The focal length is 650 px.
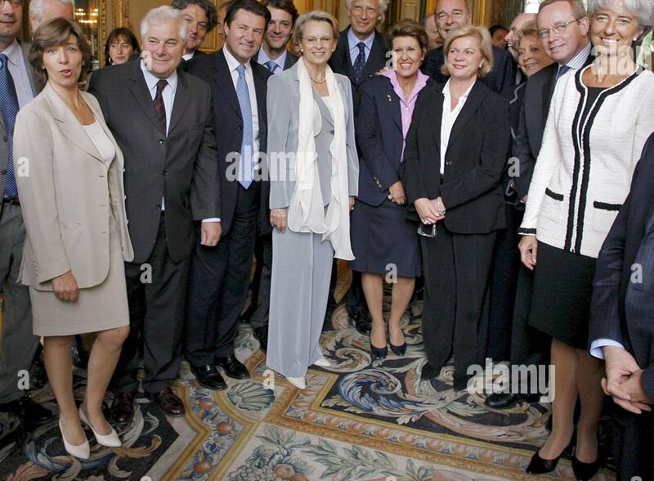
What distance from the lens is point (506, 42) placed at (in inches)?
163

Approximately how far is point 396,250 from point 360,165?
0.52 metres

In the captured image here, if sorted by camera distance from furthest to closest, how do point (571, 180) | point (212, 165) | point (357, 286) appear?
point (357, 286)
point (212, 165)
point (571, 180)

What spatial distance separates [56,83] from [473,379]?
98.9 inches

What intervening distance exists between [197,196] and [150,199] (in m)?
0.30

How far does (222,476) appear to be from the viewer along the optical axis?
2603 mm

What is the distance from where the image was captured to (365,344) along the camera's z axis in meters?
3.97

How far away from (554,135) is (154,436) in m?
2.12

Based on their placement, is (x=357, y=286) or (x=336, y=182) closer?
(x=336, y=182)

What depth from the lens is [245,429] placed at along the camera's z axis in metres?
2.97

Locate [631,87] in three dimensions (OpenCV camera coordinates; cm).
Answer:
(109, -56, 243)

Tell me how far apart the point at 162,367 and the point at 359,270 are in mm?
1242

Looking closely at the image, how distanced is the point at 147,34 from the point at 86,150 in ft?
2.16

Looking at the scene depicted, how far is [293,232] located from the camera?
329 cm

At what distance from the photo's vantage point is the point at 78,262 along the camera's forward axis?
2.45 metres

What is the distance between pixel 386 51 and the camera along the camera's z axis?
13.9 ft

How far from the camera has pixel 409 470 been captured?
2728 millimetres

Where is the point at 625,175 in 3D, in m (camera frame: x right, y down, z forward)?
(1.08, -0.24, 2.45)

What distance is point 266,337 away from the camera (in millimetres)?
3883

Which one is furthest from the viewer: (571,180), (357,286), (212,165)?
(357,286)

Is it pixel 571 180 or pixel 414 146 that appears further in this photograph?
pixel 414 146

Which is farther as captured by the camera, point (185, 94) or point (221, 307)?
point (221, 307)

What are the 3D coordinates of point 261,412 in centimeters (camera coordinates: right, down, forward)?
(-32, 82, 313)
